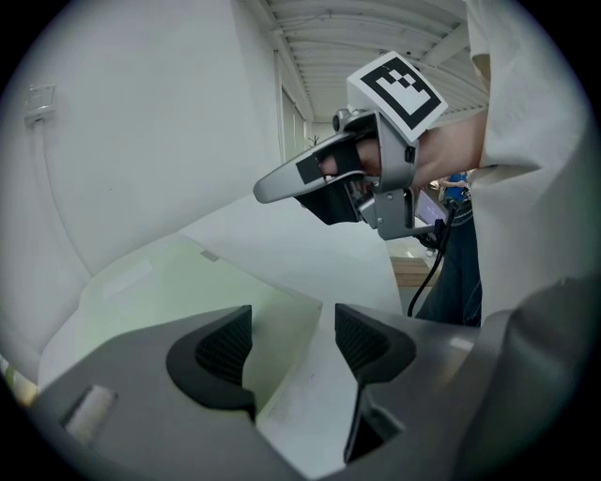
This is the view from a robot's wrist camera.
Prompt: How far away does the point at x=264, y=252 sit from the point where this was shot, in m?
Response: About 0.31 m

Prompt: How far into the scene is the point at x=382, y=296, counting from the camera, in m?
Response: About 0.19 m

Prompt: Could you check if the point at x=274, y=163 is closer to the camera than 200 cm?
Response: Yes

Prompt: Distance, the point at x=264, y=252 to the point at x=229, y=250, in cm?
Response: About 9 cm

